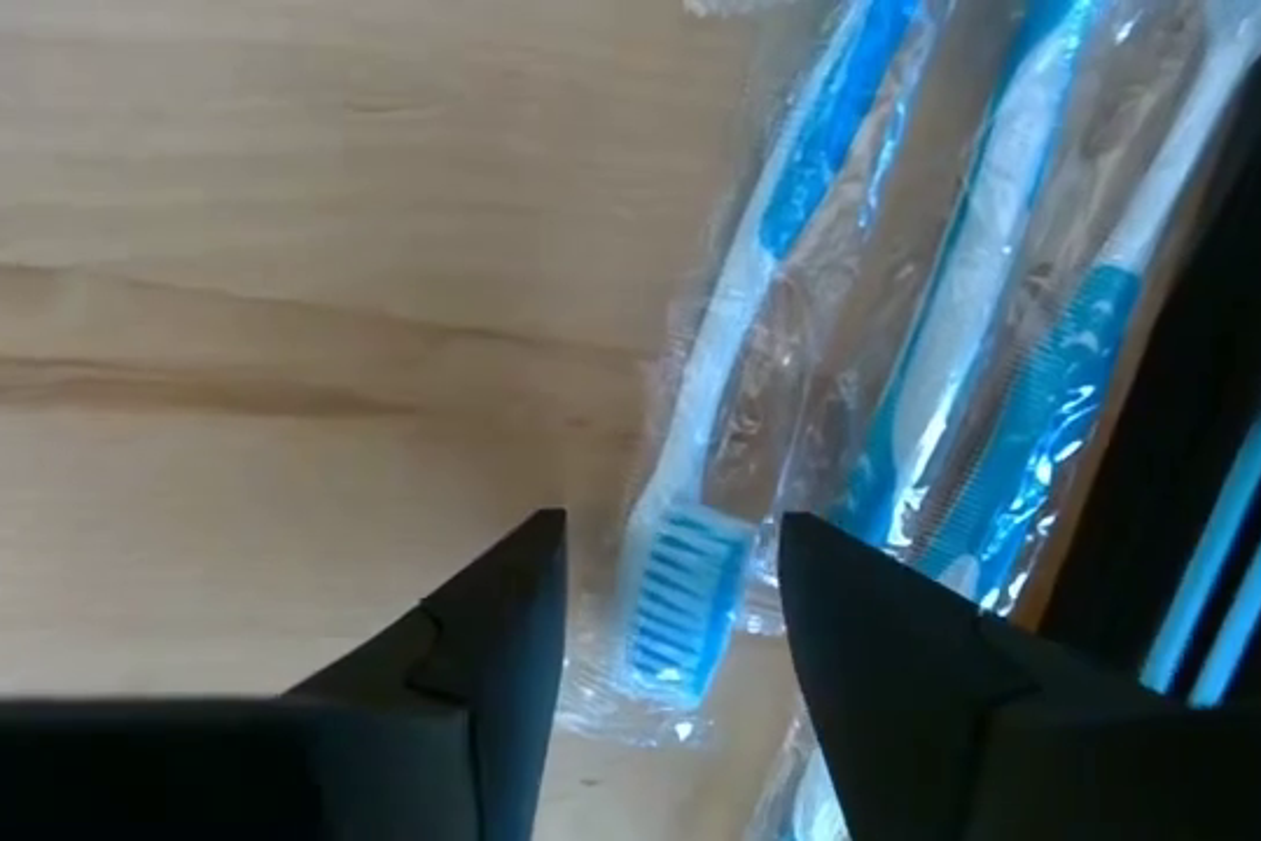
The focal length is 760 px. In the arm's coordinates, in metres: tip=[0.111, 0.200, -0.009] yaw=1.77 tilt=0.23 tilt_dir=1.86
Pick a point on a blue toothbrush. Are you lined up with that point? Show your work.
Blue toothbrush: pixel (949, 337)
Going straight down, the gripper lands at: (682, 543)
Error right in the image ≈ 0.040 m
Error up in the image ≈ 0.028 m
Image right, in the arm's axes = (cos(yaw), sin(yaw)) = (cos(1.77), sin(1.77)) = (-0.198, 0.980)
Image up, in the arm's axes = (-sin(yaw), cos(yaw)) = (-0.980, -0.198)
Move = error right × image right + error up × image up = 0.040 × (-0.198, 0.980) + 0.028 × (-0.980, -0.198) = (-0.035, 0.034) m
New position = tip + move = (0.111, 0.200) + (-0.035, 0.034) = (0.076, 0.234) m
Length of the move = √((-0.035)² + 0.034²) = 0.049 m
Lined up (within 0.02 m)? 0.049 ≥ 0.02, so no
